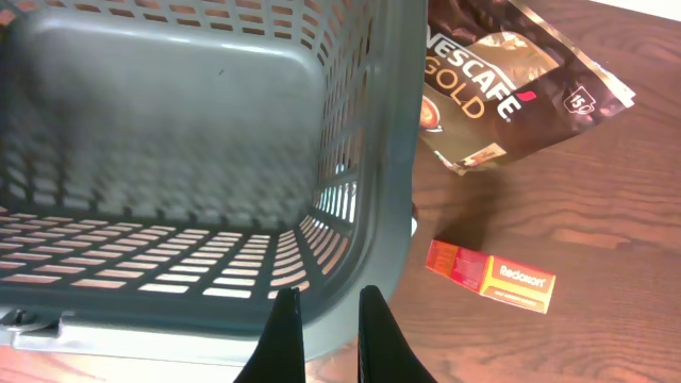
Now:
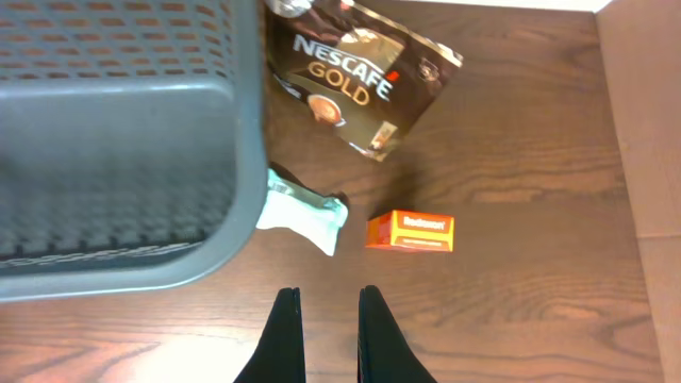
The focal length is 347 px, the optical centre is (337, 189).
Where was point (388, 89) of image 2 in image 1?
[514, 109]
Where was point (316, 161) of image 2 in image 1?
hidden
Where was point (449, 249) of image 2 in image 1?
[543, 310]
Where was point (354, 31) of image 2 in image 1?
[501, 34]
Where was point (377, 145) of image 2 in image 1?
[470, 162]
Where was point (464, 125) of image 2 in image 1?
[562, 149]
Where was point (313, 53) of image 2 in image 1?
[432, 46]
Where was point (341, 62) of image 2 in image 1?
[463, 63]
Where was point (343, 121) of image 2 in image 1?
[438, 129]
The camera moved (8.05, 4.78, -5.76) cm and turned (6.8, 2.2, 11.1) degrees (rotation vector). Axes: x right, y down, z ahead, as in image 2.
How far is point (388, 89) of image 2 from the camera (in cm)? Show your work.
In image 1: (514, 109)
Lens distortion: small
Without the rotation = (514, 109) rotated by (-6.8, -2.2, -11.1) degrees = (480, 122)
Disparity in x = 480 - 388 = 92 px
Pixels from centre = 480 - 337 = 143 px
Depth = (focal length · move right - pixels from centre · move ahead) / disparity = (347 · 8.05 - 143 · (-5.76)) / 92 = (2793.35 - (-823.68)) / 92 = 3617.03 / 92 = 39.3 cm
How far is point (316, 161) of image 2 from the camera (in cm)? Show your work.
In image 1: hidden, so can't triangulate
Depth ≈ 51.9 cm
